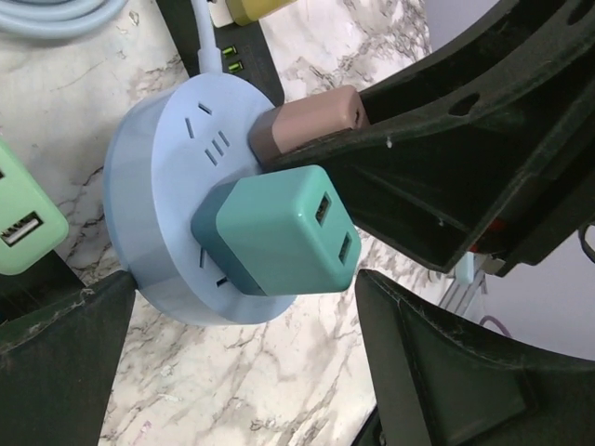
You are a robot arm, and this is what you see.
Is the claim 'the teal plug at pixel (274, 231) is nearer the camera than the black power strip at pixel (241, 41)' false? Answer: No.
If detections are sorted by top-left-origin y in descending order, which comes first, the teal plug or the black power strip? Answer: The teal plug.
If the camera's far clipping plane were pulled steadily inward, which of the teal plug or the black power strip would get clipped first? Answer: The black power strip.
